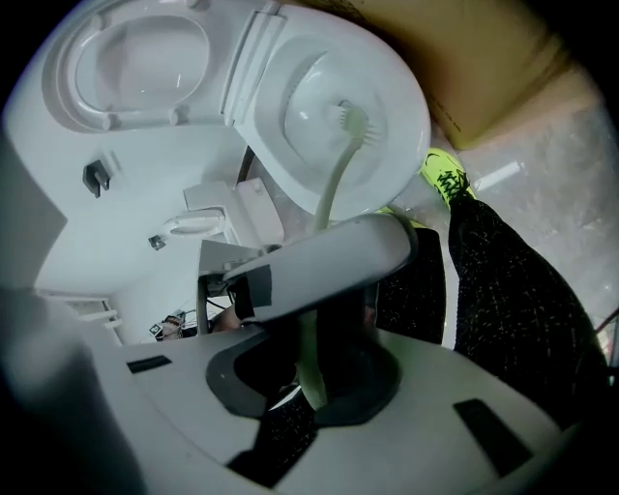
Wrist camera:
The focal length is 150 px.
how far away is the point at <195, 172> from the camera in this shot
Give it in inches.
36.2

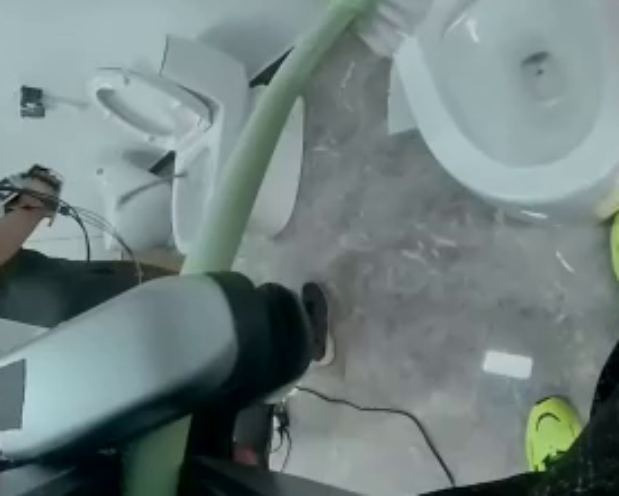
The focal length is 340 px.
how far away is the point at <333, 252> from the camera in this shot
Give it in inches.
51.2

